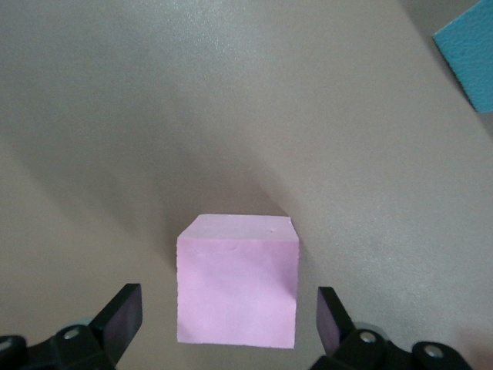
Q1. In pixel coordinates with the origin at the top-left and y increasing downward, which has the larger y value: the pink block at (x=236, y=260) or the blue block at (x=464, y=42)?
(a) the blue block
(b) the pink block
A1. (b)

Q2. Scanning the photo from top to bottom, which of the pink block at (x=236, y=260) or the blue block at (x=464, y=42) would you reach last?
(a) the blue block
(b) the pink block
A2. (b)

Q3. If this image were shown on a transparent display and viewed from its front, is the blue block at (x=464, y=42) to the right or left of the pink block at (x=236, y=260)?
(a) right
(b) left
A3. (a)

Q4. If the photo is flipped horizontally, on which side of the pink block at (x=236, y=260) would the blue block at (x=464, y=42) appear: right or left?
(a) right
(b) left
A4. (b)

